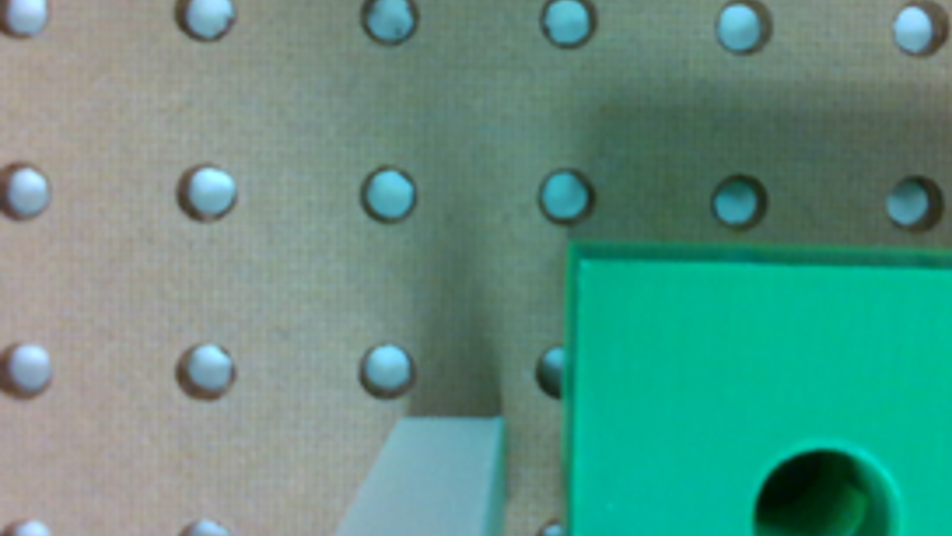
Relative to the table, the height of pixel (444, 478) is 2.4 cm.
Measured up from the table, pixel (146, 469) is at 0.0 cm.
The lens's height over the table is 15.3 cm.
